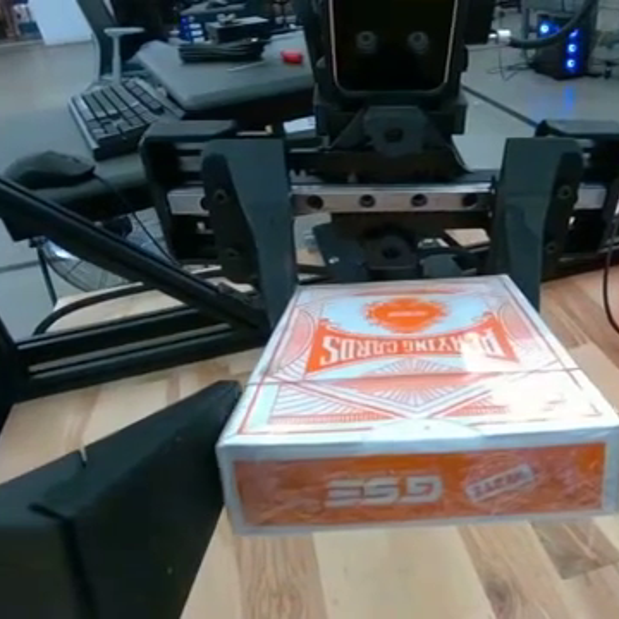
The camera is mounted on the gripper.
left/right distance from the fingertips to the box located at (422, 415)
0.6 cm left
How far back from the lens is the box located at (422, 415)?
9.7 cm
